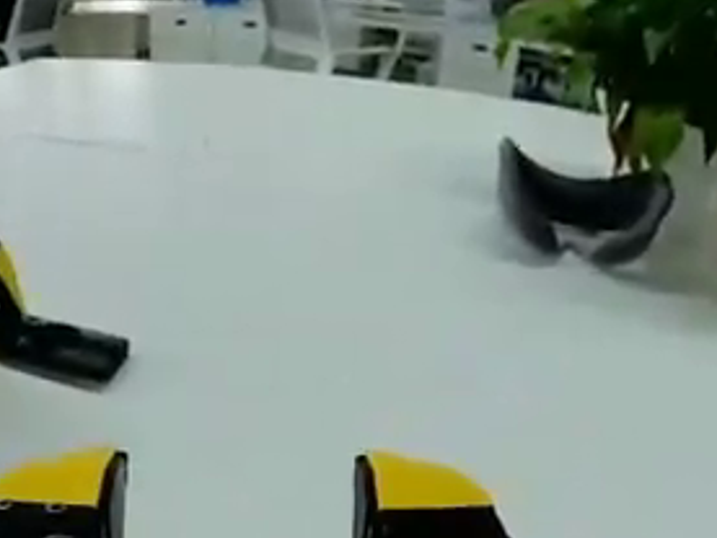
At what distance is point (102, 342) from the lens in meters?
0.28

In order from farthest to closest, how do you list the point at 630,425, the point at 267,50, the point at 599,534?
1. the point at 267,50
2. the point at 630,425
3. the point at 599,534

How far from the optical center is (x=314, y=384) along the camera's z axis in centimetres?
30.5

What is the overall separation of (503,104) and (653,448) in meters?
0.85

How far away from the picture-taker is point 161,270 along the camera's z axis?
1.256 ft

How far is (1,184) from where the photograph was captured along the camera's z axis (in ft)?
1.54

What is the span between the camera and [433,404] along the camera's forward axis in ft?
0.99

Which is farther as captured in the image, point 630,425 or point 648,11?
point 648,11

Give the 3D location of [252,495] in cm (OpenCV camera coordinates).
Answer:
(-4.3, 10.5, 23.3)

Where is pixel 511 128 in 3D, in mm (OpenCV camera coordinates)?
(259, -221, 862)

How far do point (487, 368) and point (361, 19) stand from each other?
271.5cm

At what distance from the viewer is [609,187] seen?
495mm

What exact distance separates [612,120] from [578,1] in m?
0.13

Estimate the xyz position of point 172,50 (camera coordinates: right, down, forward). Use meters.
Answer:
(-0.951, -1.144, 2.577)

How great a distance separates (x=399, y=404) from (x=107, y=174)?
40.4cm

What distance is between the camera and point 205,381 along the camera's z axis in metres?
0.29

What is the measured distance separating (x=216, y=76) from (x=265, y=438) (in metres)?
0.91

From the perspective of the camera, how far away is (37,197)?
454 mm

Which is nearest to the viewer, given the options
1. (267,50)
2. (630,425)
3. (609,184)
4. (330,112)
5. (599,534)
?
(599,534)

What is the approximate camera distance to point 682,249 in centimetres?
50.0

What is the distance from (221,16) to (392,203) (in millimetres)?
2316

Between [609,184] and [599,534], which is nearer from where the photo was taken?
[599,534]

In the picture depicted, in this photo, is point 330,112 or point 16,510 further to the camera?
point 330,112
